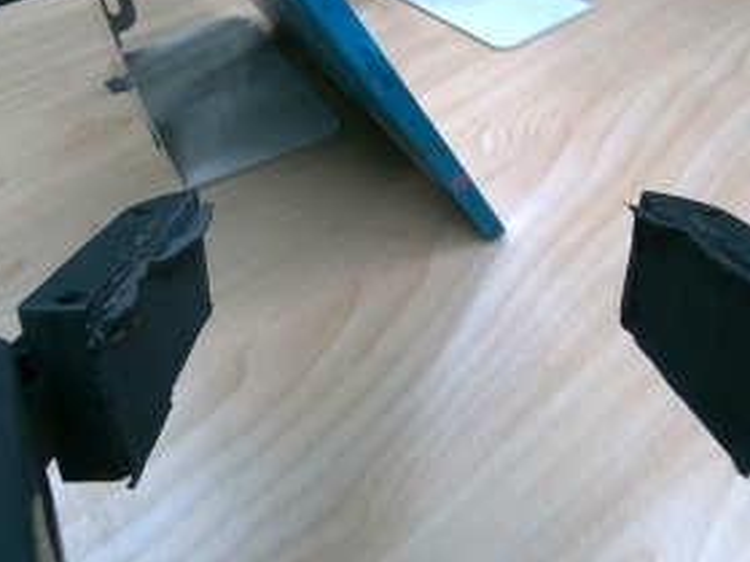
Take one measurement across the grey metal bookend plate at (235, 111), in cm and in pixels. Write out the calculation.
True size ≈ 8.2 cm
Opposite edges: (153, 125), (294, 71)
Size in the image = sqrt((294 - 153)^2 + (125 - 71)^2) = 151 px
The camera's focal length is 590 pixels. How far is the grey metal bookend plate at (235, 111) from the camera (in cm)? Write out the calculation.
Distance = focal length * true size / size in the image = 590 * 8.2 / 151 = 32.0 cm
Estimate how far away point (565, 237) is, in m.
0.241
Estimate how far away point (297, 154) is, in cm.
28.1
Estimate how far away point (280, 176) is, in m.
0.271
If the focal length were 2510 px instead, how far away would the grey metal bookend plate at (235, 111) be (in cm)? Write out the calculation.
Distance = focal length * true size / size in the image = 2510 * 8.2 / 151 = 136.3 cm
